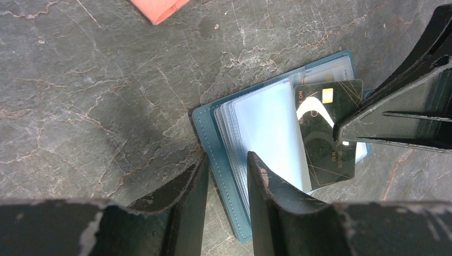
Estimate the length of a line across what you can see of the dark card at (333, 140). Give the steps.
Actual span ≈ 8.1 cm
Edge pixels: (328, 82), (337, 181)
Span in pixels = √((337 − 328)² + (181 − 82)²) = 99 px
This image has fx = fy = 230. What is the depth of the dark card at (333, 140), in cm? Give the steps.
Distance from the camera = focal length × actual span ÷ span in pixels = 230 × 8.1 ÷ 99 = 18.8 cm
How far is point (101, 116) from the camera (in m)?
0.12
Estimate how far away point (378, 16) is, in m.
0.23
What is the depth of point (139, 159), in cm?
13.4
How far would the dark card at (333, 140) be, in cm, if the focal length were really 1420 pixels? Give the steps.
Distance from the camera = focal length × actual span ÷ span in pixels = 1420 × 8.1 ÷ 99 = 116.2 cm
